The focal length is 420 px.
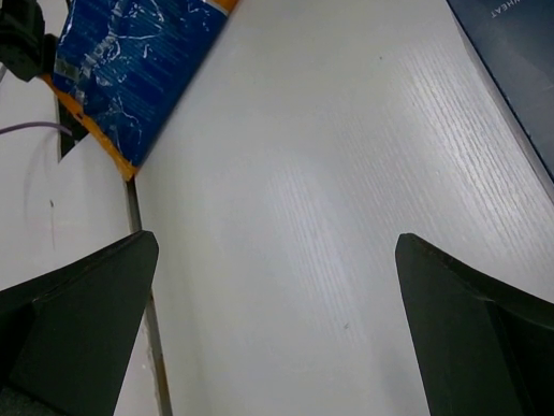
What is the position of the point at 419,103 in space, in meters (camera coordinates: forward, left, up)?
(0.317, -0.110, 0.080)

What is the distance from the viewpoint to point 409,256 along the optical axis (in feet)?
0.44

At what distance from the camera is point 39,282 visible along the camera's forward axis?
0.328 ft

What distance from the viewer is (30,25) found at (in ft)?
1.61

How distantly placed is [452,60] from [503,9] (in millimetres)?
89

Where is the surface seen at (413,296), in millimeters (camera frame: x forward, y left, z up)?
(129, -42, -27)

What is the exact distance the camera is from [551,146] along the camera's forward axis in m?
0.20

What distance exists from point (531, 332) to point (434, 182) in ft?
0.81

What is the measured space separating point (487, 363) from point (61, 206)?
59.2cm

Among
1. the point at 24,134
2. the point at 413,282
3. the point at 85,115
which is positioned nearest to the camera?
the point at 413,282

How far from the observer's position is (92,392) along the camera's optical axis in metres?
0.11

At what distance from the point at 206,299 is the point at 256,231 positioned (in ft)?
0.27

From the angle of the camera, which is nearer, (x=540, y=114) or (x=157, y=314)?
(x=540, y=114)

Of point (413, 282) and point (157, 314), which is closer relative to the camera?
point (413, 282)

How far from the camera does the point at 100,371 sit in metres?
0.11

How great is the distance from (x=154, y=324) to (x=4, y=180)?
43.7 cm

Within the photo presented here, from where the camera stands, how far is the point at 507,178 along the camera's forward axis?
272 mm

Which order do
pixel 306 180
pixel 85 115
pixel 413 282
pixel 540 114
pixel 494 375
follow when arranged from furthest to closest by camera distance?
pixel 85 115
pixel 306 180
pixel 540 114
pixel 413 282
pixel 494 375

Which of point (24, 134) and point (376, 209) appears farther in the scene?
point (24, 134)

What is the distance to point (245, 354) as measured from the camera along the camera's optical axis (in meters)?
0.36

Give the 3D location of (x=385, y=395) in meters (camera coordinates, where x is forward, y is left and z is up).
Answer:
(0.291, -0.075, -0.128)

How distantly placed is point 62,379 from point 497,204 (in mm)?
265

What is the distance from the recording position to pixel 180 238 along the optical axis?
43.4cm
